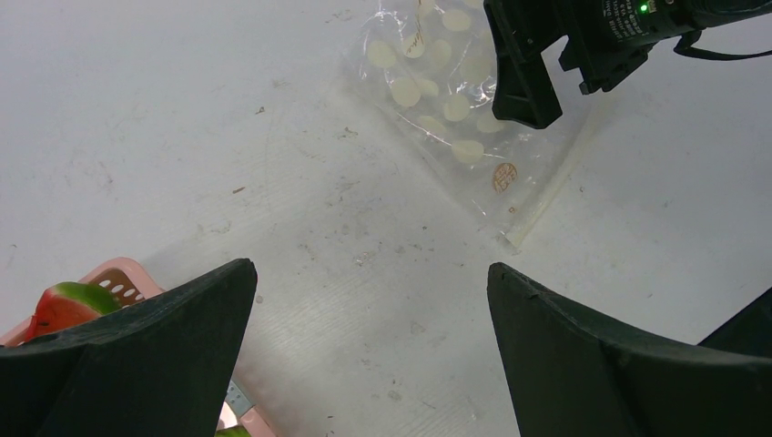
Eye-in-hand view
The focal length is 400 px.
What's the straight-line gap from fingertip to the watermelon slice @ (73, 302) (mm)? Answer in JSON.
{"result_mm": 217}
